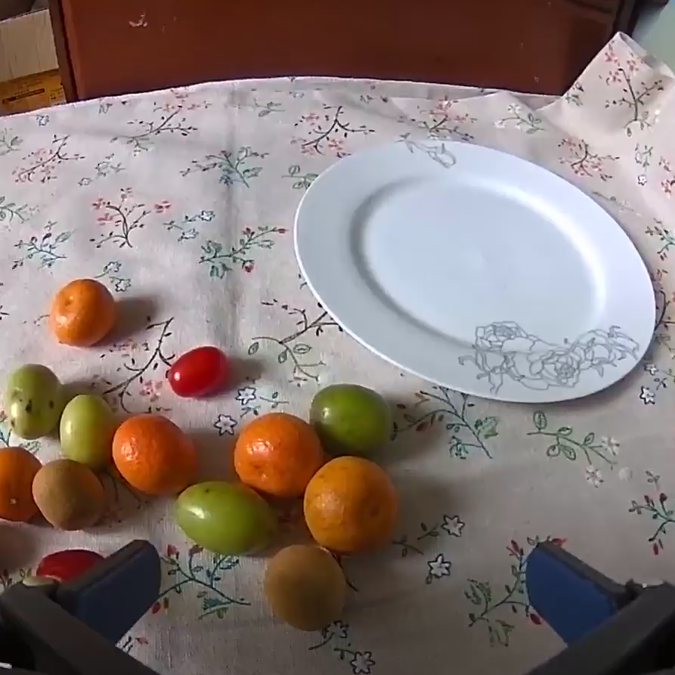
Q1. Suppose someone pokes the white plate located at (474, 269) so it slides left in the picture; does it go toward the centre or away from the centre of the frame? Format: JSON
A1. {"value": "toward the centre"}

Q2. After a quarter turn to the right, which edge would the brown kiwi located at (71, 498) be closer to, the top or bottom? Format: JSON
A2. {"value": "top"}

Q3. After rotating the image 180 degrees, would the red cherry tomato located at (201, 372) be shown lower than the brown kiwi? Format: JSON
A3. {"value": "yes"}

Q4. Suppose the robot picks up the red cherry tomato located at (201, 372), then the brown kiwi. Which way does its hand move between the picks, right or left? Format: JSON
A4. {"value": "left"}

